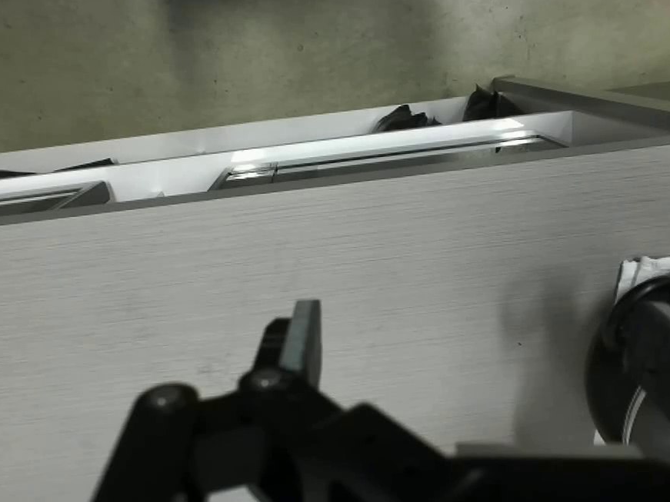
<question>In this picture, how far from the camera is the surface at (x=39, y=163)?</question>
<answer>137 cm</answer>
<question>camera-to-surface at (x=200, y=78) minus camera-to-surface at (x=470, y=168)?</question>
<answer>91 cm</answer>
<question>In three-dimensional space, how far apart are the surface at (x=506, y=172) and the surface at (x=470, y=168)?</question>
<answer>4 cm</answer>
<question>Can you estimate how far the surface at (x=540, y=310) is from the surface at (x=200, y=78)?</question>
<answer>114 cm</answer>
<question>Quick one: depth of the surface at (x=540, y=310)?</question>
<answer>59 cm</answer>
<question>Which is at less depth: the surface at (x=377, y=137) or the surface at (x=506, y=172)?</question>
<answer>The surface at (x=506, y=172)</answer>
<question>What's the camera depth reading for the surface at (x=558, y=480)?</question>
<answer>9 cm</answer>
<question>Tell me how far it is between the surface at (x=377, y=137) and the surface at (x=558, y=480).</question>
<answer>92 cm</answer>
